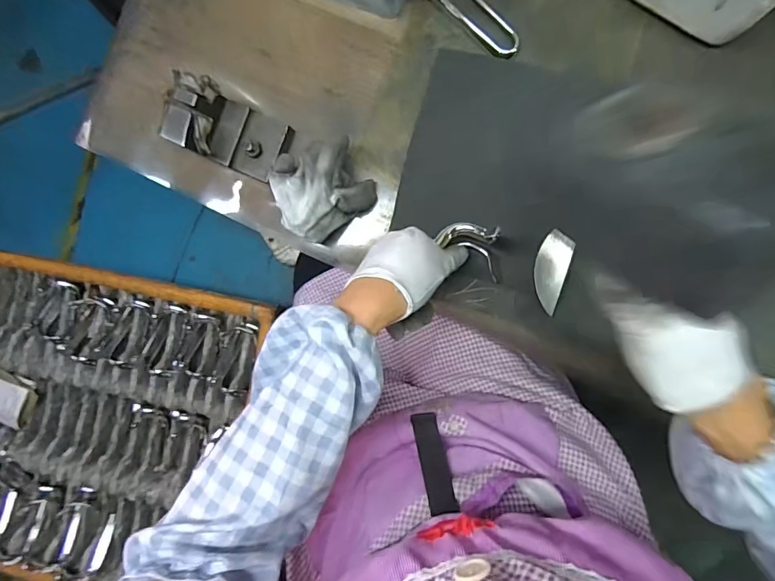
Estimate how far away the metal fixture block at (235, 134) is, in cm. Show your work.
Edges: (167, 98), (287, 151)
Real span ≈ 12.7 cm
Apparent span = sqrt((287 - 167)^2 + (151 - 98)^2) = 131 px
Focal length ≈ 440 px
Distance from the camera = focal length * real span / apparent span = 440 * 12.7 / 131 = 42.7 cm
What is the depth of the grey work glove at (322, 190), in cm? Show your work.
Edges: (291, 232), (373, 180)
Real span ≈ 9.2 cm
Apparent span = sqrt((373 - 291)^2 + (232 - 180)^2) = 97 px
Distance from the camera = focal length * real span / apparent span = 440 * 9.2 / 97 = 41.7 cm
